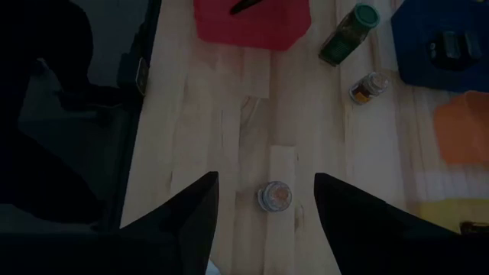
(1) Looking at the picture, what's the actual width of the small jar near (372, 85)? Use a full sentence.
Solution: The width of the small jar near (372, 85) is 38mm.
(2) Compute the depth of the green-lidded jar near (361, 20) in camera coordinates. Use a full sentence.
Solution: As far as I can tell, the green-lidded jar near (361, 20) is 363mm from the camera.
(3) the depth at the small jar near (372, 85)? Use a full sentence.
Solution: In camera coordinates, the small jar near (372, 85) has a depth of 405mm.
